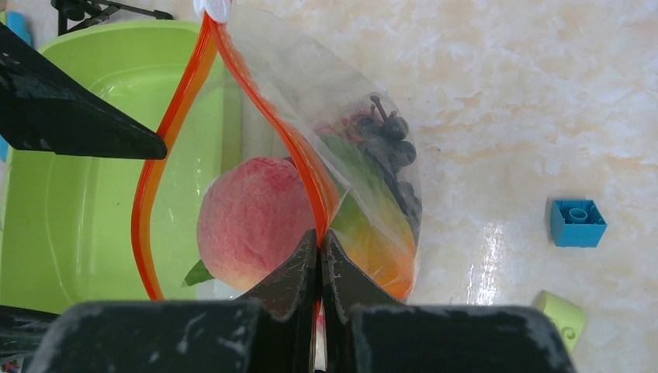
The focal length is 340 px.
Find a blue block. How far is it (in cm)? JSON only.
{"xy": [579, 225], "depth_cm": 27.9}
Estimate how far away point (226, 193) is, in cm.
17.3
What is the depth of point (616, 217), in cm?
29.9
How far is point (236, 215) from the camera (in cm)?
16.7
